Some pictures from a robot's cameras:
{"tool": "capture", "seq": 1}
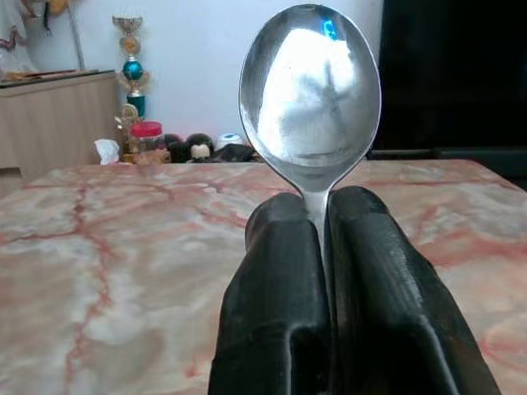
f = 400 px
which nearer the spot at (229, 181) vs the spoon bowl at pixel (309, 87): the spoon bowl at pixel (309, 87)
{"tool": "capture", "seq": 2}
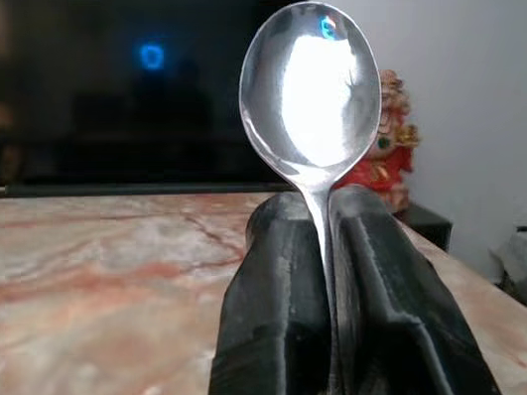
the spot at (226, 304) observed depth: 6.9 centimetres
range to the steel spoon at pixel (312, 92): 11.3 centimetres
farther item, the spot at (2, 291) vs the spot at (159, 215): the spot at (159, 215)
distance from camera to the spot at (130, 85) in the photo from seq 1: 135.6 centimetres
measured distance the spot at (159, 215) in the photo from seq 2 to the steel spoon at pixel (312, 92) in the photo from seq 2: 67.8 centimetres
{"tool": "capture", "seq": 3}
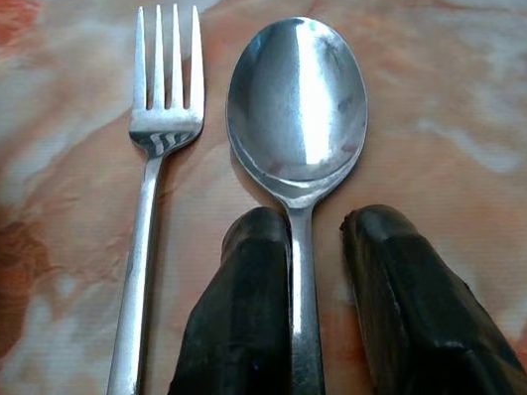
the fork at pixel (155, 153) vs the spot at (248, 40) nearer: the fork at pixel (155, 153)
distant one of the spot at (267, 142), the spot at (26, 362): the spot at (267, 142)
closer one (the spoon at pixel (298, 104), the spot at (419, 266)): the spot at (419, 266)
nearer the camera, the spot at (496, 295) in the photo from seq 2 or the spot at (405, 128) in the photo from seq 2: the spot at (496, 295) in the photo from seq 2
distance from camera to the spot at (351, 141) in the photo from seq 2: 11.3 centimetres
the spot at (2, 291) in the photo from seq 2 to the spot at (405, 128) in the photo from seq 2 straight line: 120.9 centimetres
